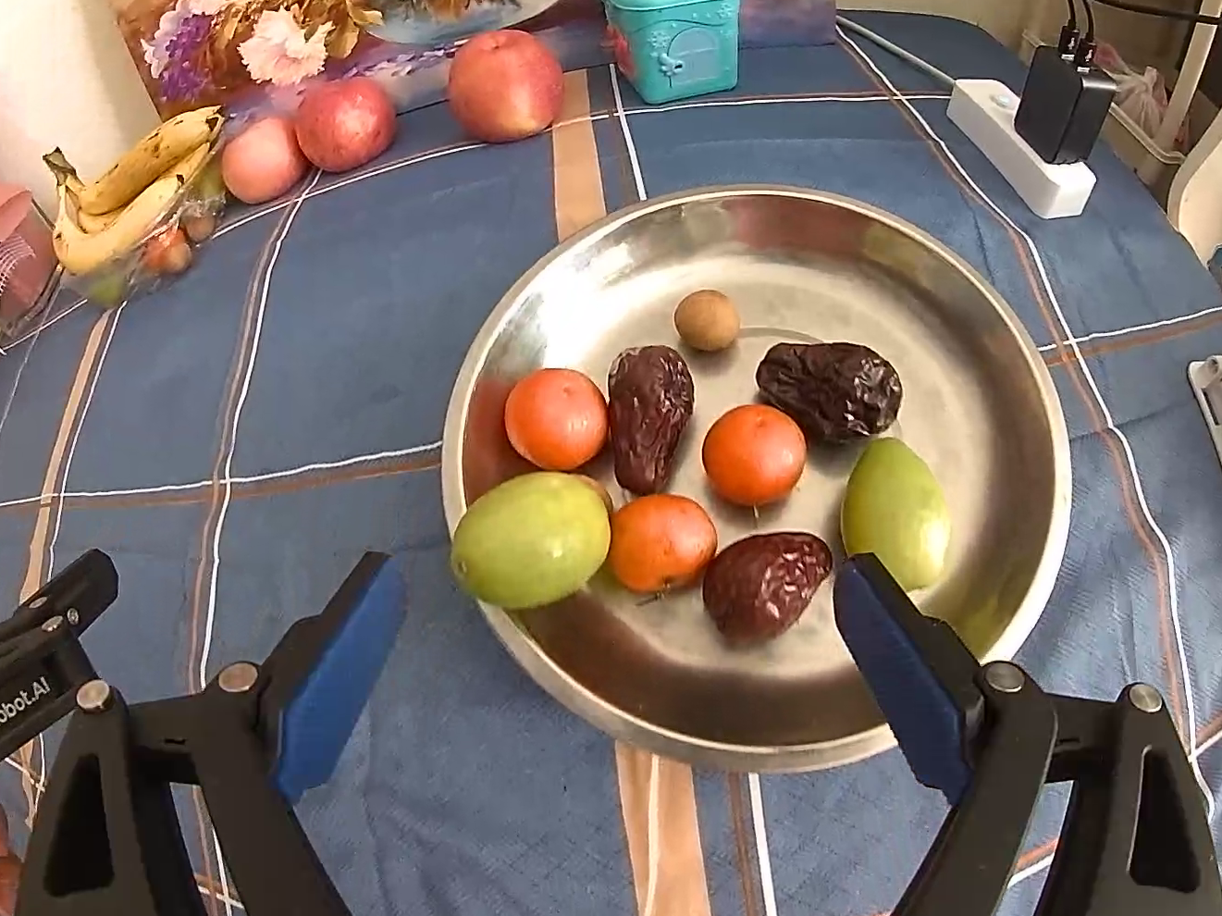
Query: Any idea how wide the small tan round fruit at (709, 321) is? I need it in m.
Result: 0.027
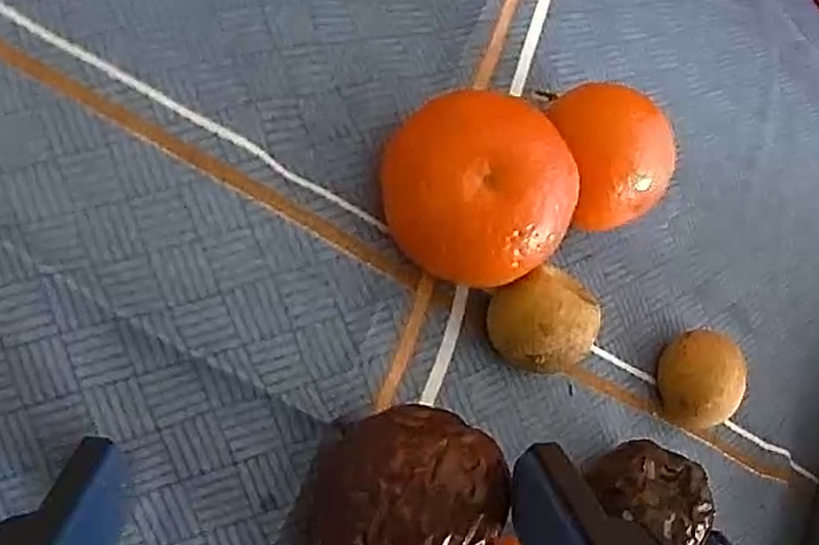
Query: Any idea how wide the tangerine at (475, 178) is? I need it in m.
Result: 0.039
